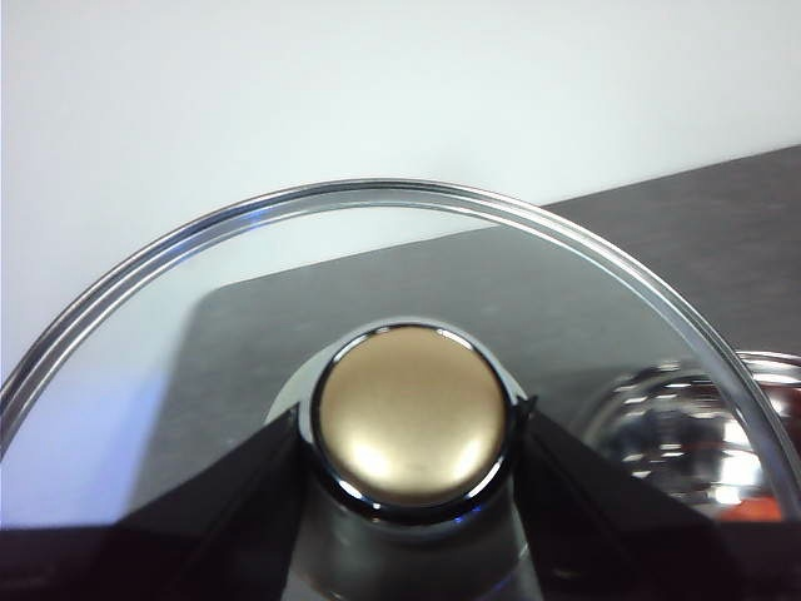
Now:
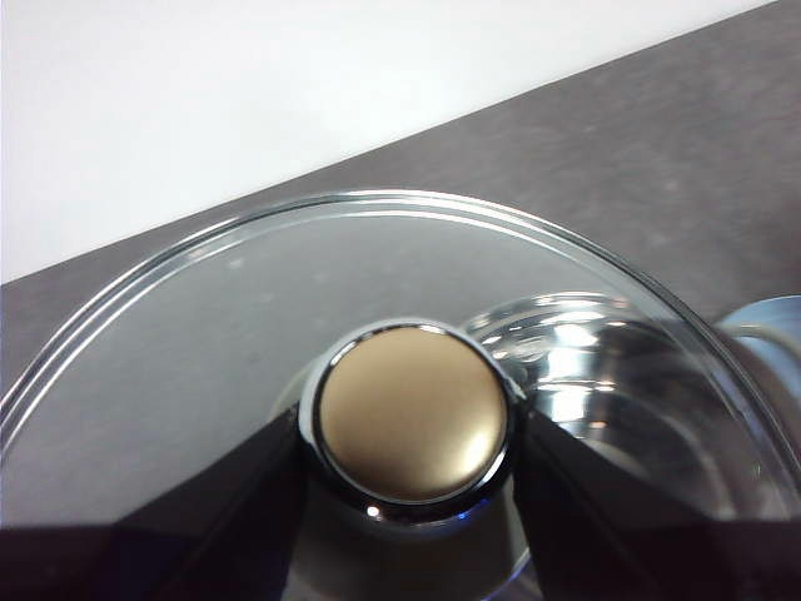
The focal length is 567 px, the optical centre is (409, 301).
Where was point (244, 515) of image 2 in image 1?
on the gripper
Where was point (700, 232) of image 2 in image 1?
out of view
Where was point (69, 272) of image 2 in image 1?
[273, 278]
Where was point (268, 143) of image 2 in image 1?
hidden
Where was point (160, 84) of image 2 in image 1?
[379, 131]
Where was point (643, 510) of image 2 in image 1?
on the gripper
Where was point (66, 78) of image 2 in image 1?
[309, 119]
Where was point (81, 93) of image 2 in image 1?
[317, 132]
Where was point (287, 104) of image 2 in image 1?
[478, 157]
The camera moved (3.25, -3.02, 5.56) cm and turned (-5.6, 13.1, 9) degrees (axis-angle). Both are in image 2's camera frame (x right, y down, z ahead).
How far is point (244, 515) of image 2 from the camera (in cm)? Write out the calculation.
Same point in image 1: it moves with the camera, so can't triangulate
Estimated depth: about 8.7 cm
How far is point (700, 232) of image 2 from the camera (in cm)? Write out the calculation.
Same point in image 1: out of view, so can't triangulate
Estimated depth: about 61.3 cm
